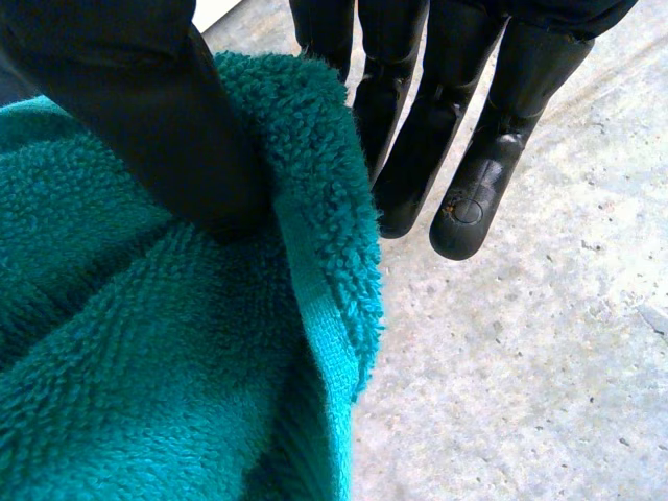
How far is point <664, 311> from where the picture was taken? (Unit: centimeters)
Depth: 52.5 cm.
Range to point <384, 397>? (Unit: centimeters)
Approximately 61.1 cm.
the depth at point <527, 209>? (Unit: centimeters)
The depth is 59.8 cm.
Tell me the distance from the camera to point <599, 313>. (Unit: centimeters)
Roughly 54.6 cm from the viewpoint.
Work out how far point <626, 423> is from the camera's viewpoint. (Unit: centimeters)
The depth is 51.6 cm.
